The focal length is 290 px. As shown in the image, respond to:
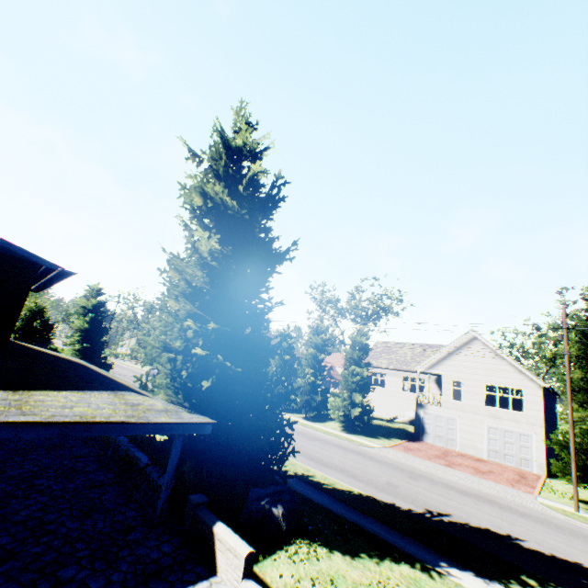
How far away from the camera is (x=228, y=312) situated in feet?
35.8

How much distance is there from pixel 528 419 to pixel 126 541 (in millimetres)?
29239

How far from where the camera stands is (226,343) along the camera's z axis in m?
11.8

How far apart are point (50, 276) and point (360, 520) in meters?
15.3

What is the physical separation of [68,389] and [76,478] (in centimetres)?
465

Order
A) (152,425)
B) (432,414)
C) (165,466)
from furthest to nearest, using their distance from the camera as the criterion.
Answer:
(432,414)
(165,466)
(152,425)

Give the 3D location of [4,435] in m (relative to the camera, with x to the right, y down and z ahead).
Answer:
(-5.87, 2.86, 5.95)

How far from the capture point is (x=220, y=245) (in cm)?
1229

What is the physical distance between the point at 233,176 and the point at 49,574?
12200mm

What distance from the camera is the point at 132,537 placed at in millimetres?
7738

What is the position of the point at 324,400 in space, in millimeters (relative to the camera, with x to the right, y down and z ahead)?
(3507, 12091, 33500)

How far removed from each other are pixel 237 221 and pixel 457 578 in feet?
42.0

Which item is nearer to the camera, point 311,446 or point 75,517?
point 75,517

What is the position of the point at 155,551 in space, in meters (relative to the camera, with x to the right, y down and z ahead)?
(-3.46, 6.45, 7.36)

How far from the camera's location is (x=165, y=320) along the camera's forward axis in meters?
10.6

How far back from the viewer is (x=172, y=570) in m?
6.85

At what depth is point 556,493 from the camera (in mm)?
19797

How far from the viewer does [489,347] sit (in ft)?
90.6

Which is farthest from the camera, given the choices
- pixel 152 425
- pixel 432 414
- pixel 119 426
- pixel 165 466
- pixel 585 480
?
pixel 432 414

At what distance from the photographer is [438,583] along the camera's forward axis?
26.6ft

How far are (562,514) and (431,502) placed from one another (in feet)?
26.0

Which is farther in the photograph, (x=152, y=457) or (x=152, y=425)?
(x=152, y=457)

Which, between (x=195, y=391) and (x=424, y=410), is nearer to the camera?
(x=195, y=391)
